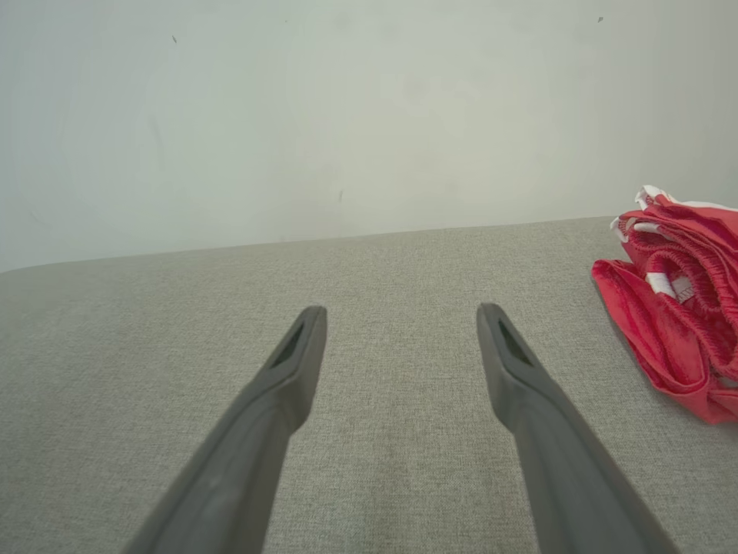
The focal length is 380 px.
Give the depth of the spot at pixel [394, 461] relative to the camera. Answer in centimeters. 19.0 cm
Give the depth of the gathered waistband at [698, 284] relative to the camera. Answer in centimeters. 19.5 cm
Give the depth of the spot at pixel [134, 67] relative to the camera. Answer in centimeters. 59.7 cm
